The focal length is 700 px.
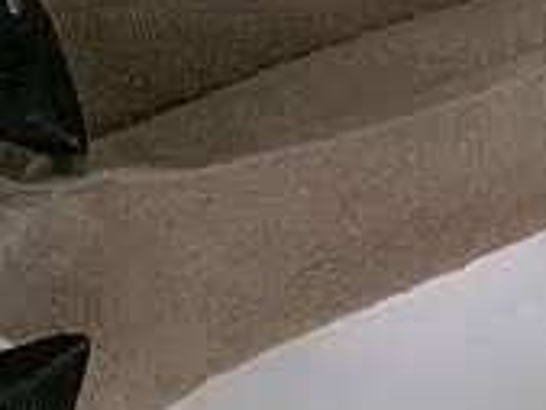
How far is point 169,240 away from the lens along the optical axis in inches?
9.91

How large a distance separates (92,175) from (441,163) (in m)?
0.15

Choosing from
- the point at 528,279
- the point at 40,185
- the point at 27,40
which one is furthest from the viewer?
the point at 528,279

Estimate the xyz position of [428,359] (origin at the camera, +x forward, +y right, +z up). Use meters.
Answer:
(0.368, 0.084, -0.084)

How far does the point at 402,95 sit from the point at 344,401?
173 millimetres

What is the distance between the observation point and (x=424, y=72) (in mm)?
258

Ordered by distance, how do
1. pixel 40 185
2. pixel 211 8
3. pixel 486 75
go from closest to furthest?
pixel 40 185
pixel 211 8
pixel 486 75

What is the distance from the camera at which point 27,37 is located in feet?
0.58

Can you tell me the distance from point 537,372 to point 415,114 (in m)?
0.23

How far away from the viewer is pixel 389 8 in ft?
0.84

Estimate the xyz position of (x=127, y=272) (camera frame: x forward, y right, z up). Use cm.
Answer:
(24.6, -4.9, -2.4)

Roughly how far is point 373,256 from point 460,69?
8.7cm

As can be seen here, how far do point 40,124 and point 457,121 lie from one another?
168 mm

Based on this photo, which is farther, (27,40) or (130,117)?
(130,117)

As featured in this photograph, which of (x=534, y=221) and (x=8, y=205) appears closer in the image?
(x=8, y=205)

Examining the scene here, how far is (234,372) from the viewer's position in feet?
1.03

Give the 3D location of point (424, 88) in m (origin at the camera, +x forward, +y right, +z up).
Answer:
(0.259, 0.057, 0.043)

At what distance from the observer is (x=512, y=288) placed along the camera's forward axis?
0.37 meters

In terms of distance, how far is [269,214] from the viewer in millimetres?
269

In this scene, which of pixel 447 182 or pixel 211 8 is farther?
pixel 447 182

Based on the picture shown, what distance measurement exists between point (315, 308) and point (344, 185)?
0.06m

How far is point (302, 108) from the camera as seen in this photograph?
0.795 feet

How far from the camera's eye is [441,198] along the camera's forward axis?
0.992 ft
